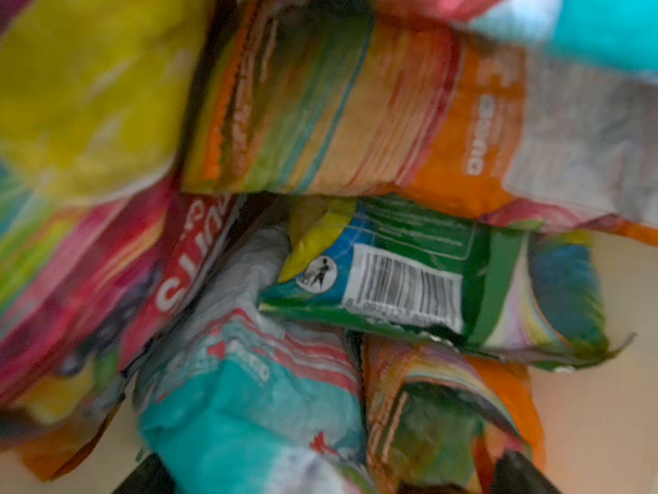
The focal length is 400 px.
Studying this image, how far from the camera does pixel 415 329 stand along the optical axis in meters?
0.11

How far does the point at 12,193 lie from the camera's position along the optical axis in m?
0.06

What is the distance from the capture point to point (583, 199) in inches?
3.88

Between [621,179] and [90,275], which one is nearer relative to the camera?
[90,275]

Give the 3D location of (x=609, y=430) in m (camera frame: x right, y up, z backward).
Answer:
(0.098, -0.060, -0.138)

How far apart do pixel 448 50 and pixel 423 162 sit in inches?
0.89

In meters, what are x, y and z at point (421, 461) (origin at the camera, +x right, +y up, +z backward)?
(0.025, -0.056, -0.109)

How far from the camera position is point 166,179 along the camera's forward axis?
74 mm

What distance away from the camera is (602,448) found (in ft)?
0.46

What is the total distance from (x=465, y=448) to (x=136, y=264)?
0.09 m

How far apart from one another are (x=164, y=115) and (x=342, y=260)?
0.174ft

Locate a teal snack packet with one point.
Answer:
[261,451]

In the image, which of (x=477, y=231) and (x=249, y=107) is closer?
(x=249, y=107)

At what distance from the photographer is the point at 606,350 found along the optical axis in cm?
12.9

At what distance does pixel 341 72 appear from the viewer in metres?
0.08

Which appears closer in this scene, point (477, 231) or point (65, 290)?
point (65, 290)

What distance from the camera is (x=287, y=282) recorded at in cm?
10.3

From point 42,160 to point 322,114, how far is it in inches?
1.95
